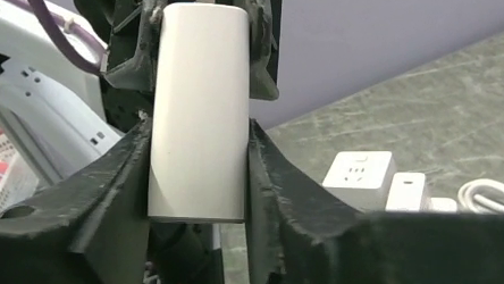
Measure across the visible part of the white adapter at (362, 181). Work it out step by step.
True size: about 6.4 cm
Edge pixels: (324, 181), (391, 181)
Apparent size = 391 - 324 = 67 px
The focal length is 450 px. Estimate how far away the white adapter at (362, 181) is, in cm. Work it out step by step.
Depth = focal length * true size / apparent size = 450 * 6.4 / 67 = 43.0 cm
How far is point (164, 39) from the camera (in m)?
0.123
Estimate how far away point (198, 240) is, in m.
0.549
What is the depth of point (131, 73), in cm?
16.9
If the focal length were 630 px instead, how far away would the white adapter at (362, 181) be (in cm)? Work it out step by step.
Depth = focal length * true size / apparent size = 630 * 6.4 / 67 = 60.2 cm
